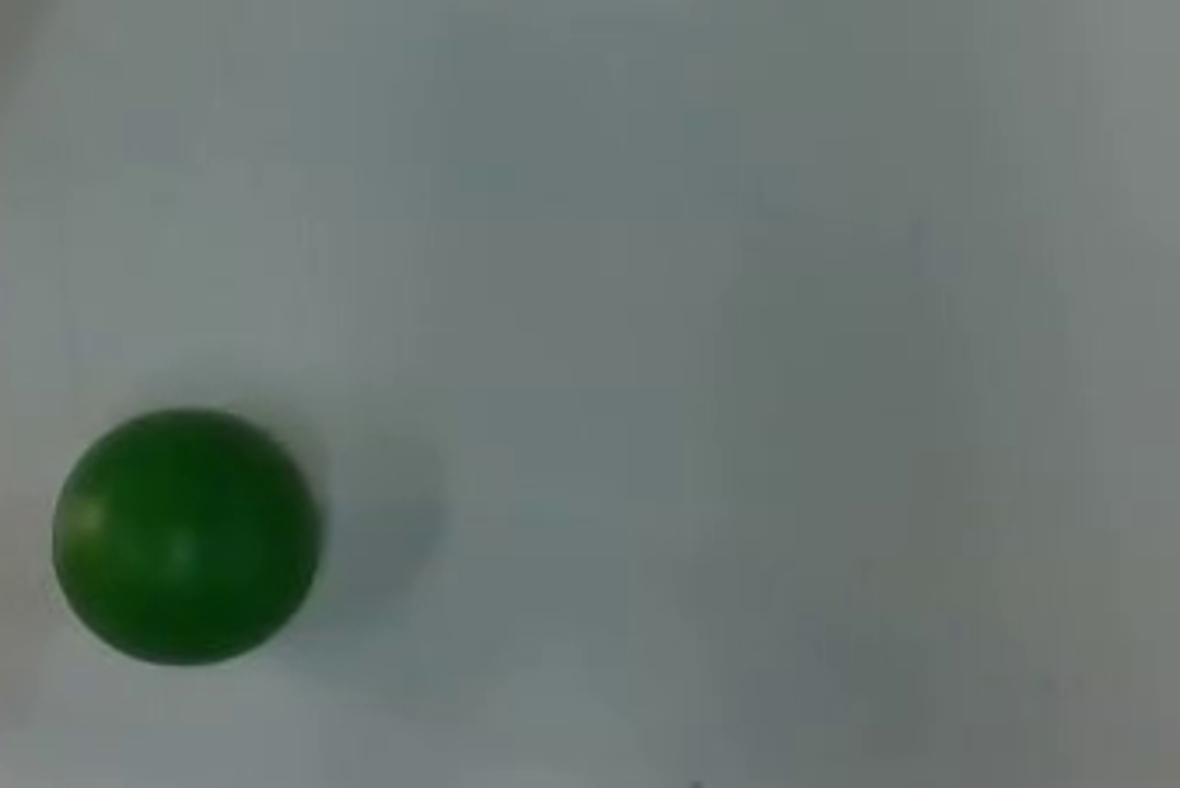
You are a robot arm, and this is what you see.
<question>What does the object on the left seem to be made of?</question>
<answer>It looks like plastic or painted wood, though it is hard to be certain.</answer>
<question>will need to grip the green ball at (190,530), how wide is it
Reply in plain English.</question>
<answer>About 1.7 in.</answer>
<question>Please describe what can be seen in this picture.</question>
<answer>A single dark green ball sits on a pale grey surface, toward the lower left, casting a soft shadow.</answer>
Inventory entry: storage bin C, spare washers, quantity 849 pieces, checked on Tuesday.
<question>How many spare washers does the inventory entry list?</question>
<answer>849 pieces</answer>
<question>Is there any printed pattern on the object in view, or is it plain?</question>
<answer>Plain, with no printed pattern</answer>
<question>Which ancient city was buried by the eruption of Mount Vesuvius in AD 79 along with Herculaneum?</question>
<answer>Pompeii</answer>
